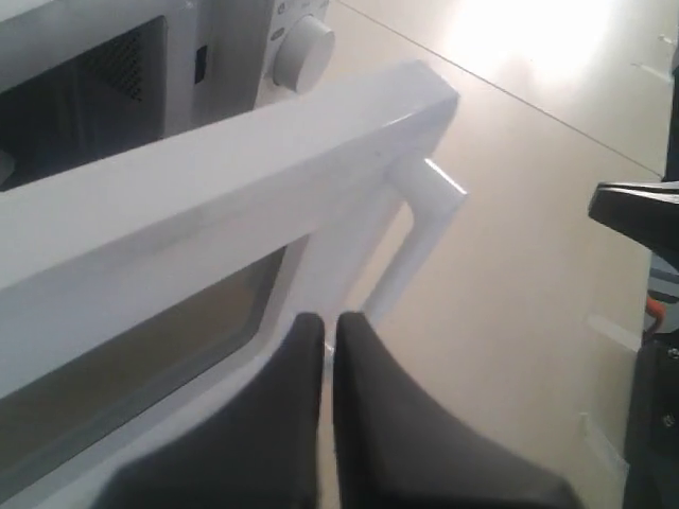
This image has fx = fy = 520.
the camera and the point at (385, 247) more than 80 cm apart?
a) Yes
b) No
b
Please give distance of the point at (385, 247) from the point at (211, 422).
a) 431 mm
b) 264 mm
a
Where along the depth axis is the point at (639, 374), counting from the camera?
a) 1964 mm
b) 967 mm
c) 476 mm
c
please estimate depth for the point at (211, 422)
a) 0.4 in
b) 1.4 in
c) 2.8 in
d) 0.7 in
c
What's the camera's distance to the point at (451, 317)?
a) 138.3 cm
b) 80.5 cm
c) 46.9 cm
c
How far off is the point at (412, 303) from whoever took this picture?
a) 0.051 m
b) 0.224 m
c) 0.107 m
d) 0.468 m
d
